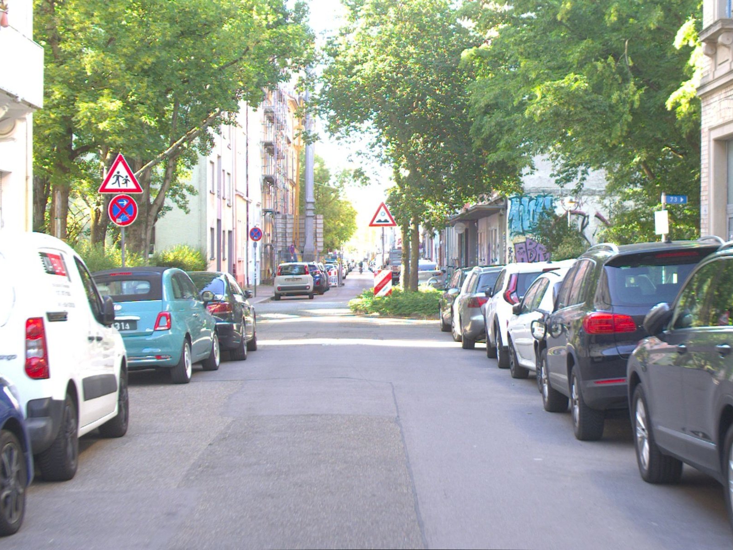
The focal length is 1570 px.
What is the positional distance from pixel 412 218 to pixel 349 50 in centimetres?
1179

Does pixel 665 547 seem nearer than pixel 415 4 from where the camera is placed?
Yes

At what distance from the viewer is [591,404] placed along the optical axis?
13.3 metres

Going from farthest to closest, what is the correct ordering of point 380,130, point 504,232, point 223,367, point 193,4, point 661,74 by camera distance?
point 504,232 > point 380,130 > point 193,4 > point 661,74 > point 223,367

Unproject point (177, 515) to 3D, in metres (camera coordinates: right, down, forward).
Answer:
(-1.16, 1.46, 9.63)

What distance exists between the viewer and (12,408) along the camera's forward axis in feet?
28.9

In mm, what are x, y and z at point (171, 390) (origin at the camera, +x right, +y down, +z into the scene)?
(-2438, 1429, 19646)

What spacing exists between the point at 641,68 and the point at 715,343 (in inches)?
865

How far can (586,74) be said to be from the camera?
102 feet

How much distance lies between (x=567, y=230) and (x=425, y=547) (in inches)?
1661

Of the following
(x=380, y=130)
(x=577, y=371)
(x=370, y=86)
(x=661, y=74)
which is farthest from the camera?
(x=370, y=86)

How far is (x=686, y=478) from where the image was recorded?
34.9 ft

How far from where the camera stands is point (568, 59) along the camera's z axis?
31415mm

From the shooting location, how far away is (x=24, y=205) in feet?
93.4

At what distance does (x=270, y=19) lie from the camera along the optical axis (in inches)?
1646

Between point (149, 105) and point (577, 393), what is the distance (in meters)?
21.9

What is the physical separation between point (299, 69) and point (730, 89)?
19.9 metres

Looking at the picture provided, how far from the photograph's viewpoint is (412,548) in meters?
8.55

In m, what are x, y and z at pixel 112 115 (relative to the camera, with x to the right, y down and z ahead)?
(-5.14, -3.21, 31.87)

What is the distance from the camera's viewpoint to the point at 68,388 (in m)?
10.7

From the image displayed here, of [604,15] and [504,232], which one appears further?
[504,232]

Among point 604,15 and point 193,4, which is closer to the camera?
point 604,15

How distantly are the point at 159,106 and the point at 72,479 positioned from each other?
88.3ft
